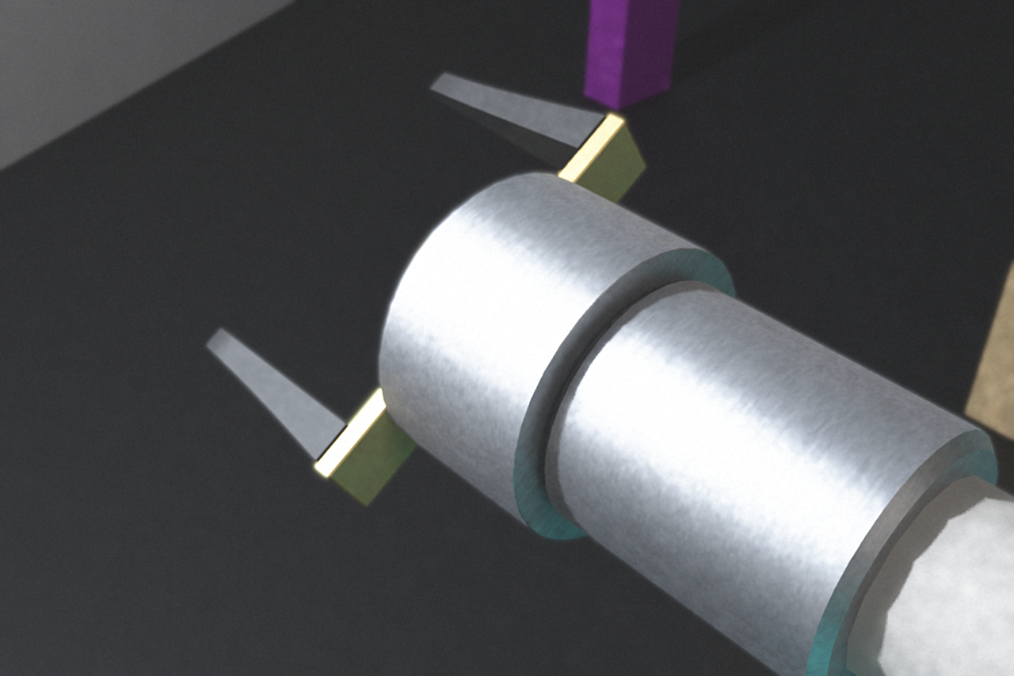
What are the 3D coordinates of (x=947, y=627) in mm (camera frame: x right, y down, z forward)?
(83, 54, 236)

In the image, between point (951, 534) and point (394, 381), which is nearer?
point (951, 534)

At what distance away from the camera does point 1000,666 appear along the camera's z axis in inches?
9.02

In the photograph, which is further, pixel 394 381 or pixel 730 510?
pixel 394 381

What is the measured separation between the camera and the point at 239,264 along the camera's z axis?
1919 millimetres

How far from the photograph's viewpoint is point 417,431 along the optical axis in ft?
1.039

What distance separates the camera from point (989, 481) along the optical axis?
0.889 feet

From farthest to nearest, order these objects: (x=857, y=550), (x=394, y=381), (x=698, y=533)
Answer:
(x=394, y=381) > (x=698, y=533) > (x=857, y=550)

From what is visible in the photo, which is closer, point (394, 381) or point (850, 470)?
point (850, 470)

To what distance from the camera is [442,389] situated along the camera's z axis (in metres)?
0.298

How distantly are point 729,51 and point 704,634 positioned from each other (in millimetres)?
1591

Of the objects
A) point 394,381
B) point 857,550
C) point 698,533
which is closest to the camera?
point 857,550

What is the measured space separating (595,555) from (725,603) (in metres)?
1.205

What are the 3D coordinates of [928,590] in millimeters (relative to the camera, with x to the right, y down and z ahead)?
(80, 48, 239)

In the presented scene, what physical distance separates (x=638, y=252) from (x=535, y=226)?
26mm

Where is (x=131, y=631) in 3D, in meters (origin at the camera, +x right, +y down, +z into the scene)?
(-0.401, 0.313, 1.338)

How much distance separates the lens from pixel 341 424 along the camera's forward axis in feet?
1.070

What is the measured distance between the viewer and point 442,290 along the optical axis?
0.299m

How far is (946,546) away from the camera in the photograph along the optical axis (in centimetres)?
24.1

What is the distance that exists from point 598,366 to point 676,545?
0.043 m

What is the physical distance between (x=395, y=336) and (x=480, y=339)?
0.090 ft

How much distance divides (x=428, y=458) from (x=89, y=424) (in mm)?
439

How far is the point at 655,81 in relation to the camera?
2.425 metres
